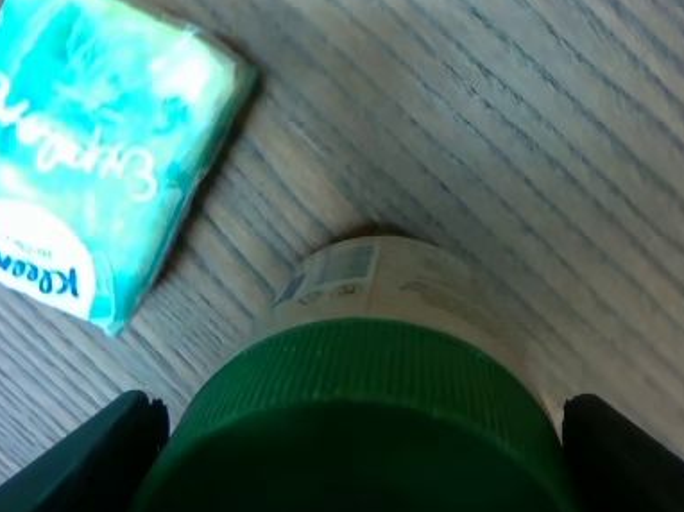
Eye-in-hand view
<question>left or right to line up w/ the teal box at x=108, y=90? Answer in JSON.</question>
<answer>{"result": "left"}</answer>
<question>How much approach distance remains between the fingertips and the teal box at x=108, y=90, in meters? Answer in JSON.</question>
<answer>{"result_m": 0.05}</answer>
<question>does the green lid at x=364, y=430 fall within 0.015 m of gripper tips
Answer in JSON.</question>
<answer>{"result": false}</answer>
